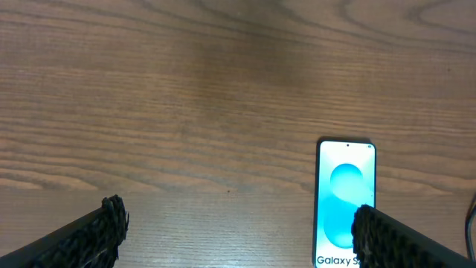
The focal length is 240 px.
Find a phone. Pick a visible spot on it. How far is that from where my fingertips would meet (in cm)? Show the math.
Where the fingertips would meet: pixel (237, 219), depth ≈ 9.5 cm
Phone: pixel (346, 163), depth ≈ 29.9 cm
Forward = object depth − fingertip depth = 29.9 − 9.5 = 20.4 cm
Right of the fingertips ≈ 13.3 cm
Down from the fingertips ≈ 0.2 cm
Straight-line distance = √(forward² + right² + down²) = √(20.4² + 13.3² + 0.2²) = 24.4 cm
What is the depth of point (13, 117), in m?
0.276
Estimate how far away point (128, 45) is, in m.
0.296
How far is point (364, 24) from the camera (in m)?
0.327
